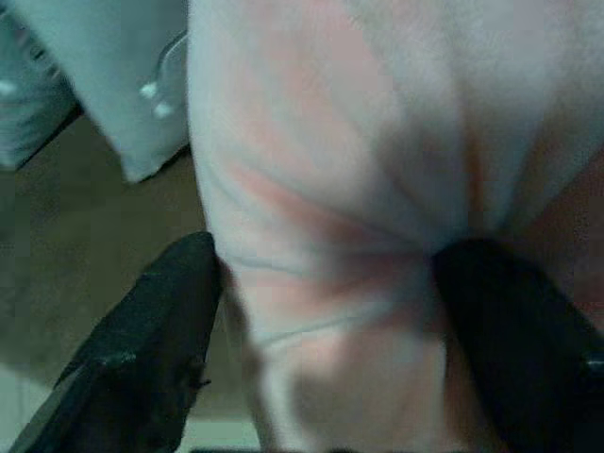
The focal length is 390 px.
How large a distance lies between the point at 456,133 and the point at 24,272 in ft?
1.391

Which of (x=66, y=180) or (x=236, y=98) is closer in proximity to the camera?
(x=236, y=98)

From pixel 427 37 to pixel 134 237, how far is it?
0.330 m

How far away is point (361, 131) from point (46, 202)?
401 millimetres

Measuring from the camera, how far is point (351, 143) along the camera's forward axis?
0.246 ft

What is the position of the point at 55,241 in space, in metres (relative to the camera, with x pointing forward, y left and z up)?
(0.362, 0.235, -0.014)

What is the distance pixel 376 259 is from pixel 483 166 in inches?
1.21

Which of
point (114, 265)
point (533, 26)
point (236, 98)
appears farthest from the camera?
point (114, 265)

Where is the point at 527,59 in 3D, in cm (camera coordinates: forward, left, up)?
(6.2, -3.7, 2.7)

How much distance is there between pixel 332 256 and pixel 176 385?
0.137 ft

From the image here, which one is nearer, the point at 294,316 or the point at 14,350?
the point at 294,316

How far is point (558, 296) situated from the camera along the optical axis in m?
0.067

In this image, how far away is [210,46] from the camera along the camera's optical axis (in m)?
0.082

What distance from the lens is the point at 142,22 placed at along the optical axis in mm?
249

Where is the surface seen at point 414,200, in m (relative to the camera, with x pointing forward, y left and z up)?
(0.080, -0.023, 0.005)

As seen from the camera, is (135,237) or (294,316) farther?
(135,237)

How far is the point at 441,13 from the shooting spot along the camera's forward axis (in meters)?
0.062

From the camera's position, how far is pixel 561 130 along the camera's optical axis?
0.067 metres

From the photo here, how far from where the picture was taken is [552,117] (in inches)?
2.59

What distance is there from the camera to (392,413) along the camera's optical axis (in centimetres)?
8.5

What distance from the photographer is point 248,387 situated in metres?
0.097

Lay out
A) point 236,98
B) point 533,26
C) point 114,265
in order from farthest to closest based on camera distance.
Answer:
point 114,265 → point 236,98 → point 533,26
